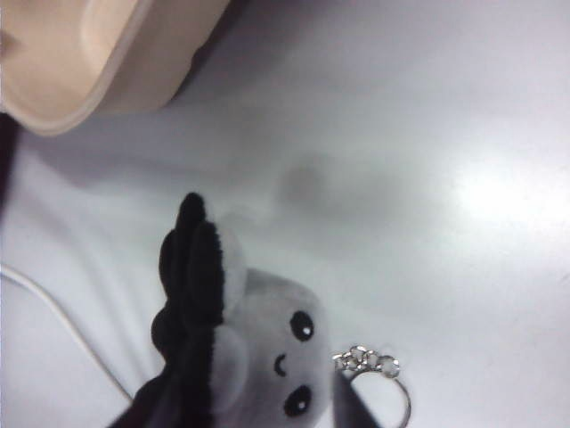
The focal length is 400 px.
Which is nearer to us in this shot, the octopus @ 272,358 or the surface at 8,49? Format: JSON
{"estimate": "octopus @ 272,358"}
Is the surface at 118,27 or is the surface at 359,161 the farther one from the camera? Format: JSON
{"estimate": "surface at 118,27"}
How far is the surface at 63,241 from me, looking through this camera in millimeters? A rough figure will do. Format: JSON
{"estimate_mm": 190}
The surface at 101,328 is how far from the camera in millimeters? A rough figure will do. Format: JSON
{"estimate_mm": 178}
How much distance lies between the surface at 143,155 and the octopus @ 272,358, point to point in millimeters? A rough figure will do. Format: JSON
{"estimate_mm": 122}
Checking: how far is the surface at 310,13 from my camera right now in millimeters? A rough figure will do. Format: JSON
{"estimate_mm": 187}
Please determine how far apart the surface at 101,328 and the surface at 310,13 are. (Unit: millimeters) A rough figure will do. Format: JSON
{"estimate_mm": 169}
